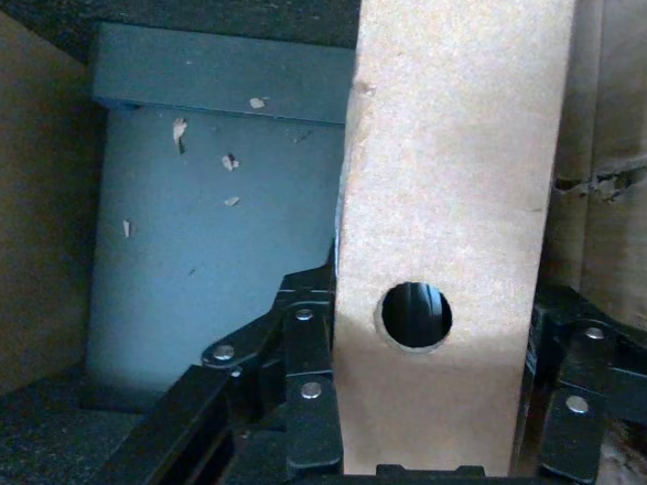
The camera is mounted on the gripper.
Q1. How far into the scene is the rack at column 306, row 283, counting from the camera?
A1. I don't see any rack in this image.

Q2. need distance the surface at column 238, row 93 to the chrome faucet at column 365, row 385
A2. I can't answer that: there isn't a chrome faucet in the photo.

